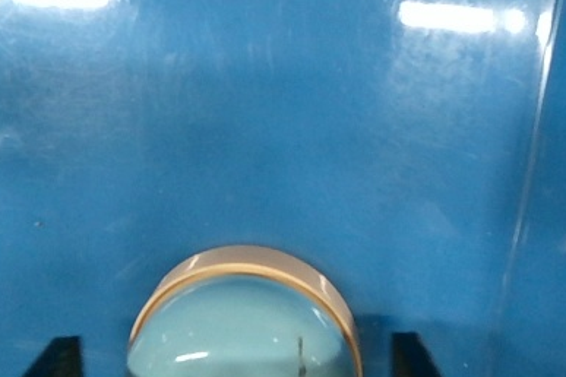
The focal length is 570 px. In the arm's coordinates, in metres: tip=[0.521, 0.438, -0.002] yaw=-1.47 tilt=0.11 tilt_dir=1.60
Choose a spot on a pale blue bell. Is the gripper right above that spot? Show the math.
Pale blue bell: pixel (242, 374)
Going straight down, the gripper lands at: (236, 348)
Offset right in the picture ≈ 0.007 m
Offset up in the picture ≈ 0.011 m (as if seen from straight overhead; perspective puts the point's pixel below the landing spot)
Picture right, in the arm's axes = (cos(yaw), sin(yaw)) = (cos(-1.47), sin(-1.47)) = (0.101, -0.995)
Picture up, in the arm's axes = (-sin(yaw), cos(yaw)) = (0.995, 0.101)
Move = offset right × picture right + offset up × picture up = 0.007 × (0.101, -0.995) + 0.011 × (0.995, 0.101) = (0.012, -0.006) m
Target = tip + move = (0.521, 0.438) + (0.012, -0.006) = (0.533, 0.432) m
Length of the move = √(0.012² + (-0.006)²) = 0.013 m
Lined up (within 0.02 m)? 0.013 < 0.02, so yes
